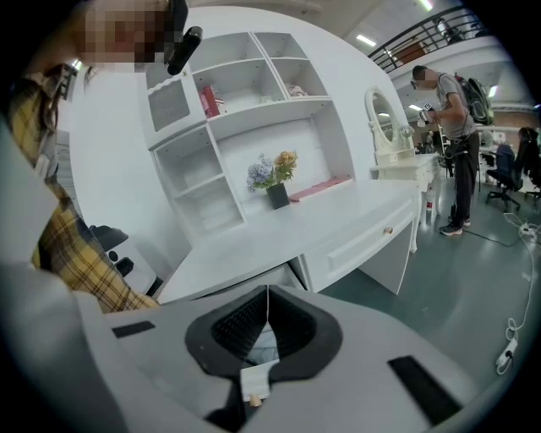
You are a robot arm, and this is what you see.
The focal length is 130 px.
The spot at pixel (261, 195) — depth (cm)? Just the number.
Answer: 80.7
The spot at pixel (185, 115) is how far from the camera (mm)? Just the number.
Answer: 394
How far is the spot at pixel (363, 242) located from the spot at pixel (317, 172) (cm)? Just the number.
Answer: 68.2
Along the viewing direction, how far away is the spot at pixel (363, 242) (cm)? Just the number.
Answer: 30.8
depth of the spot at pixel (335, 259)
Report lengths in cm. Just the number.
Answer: 29.6
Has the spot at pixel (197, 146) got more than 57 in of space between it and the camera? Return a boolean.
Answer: false
